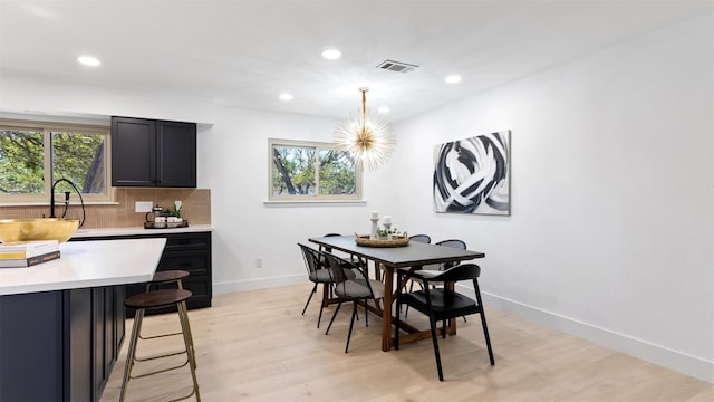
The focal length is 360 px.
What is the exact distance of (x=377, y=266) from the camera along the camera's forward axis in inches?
157

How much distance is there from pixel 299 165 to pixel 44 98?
296 cm

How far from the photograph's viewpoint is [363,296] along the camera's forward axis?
3027mm

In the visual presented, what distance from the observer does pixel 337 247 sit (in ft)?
12.0

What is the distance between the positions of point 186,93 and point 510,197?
3.87m

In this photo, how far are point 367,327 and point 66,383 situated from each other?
241 centimetres

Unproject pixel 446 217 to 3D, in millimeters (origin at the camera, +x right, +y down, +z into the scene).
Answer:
(1198, 216, 4789)

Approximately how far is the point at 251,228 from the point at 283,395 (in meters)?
2.97

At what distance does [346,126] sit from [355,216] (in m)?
1.85

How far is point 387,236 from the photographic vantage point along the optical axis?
3.73 metres

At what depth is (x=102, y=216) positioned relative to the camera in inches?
168

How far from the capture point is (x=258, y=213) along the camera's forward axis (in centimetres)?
502

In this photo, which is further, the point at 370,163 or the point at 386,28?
the point at 370,163

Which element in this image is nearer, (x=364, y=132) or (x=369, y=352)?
(x=369, y=352)

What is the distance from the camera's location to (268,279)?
5.02 metres

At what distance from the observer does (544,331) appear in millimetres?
3387

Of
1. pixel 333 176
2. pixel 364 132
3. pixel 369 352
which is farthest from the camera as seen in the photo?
pixel 333 176

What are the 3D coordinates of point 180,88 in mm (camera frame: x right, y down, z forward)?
(-1999, -1267, 4059)

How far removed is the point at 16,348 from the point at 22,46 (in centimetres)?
268

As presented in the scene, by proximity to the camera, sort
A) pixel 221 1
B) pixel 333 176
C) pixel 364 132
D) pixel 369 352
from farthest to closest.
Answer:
pixel 333 176 > pixel 364 132 > pixel 369 352 > pixel 221 1

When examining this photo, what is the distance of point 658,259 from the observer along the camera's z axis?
2711mm

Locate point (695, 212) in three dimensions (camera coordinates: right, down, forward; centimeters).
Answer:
(238, 8, 253)

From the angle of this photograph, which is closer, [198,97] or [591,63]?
[591,63]
